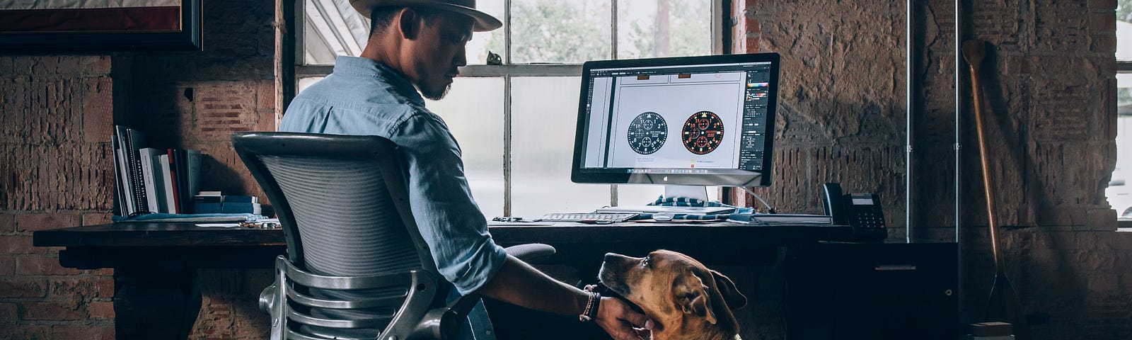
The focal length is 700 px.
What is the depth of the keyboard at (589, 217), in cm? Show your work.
Edge pixels: (541, 217), (634, 217)
Actual size ≈ 27.4 cm
Size in pixels = 634 - 541 = 93 px
Depth = focal length × actual size / size in pixels = 700 × 27.4 / 93 = 206.2 cm
